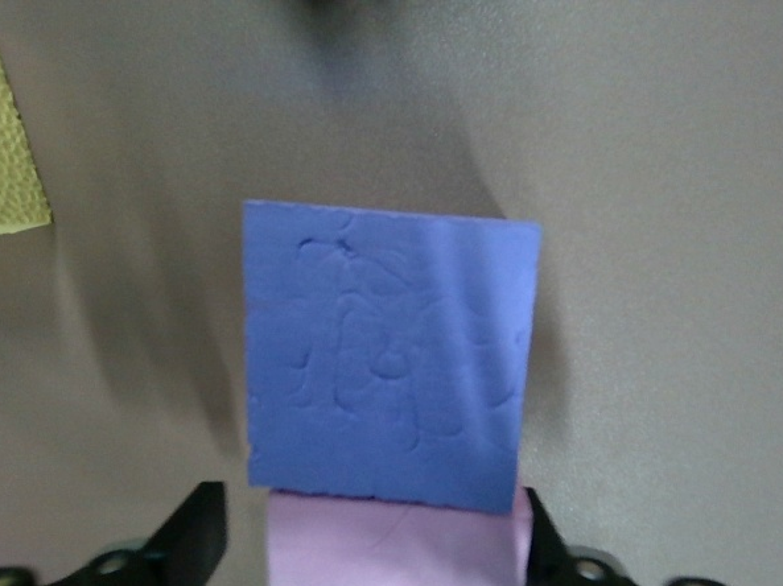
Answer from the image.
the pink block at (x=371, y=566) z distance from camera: 115 mm.
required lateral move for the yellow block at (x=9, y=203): Left.
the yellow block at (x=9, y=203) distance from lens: 150 mm.
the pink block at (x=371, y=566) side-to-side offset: 4 mm to the right.
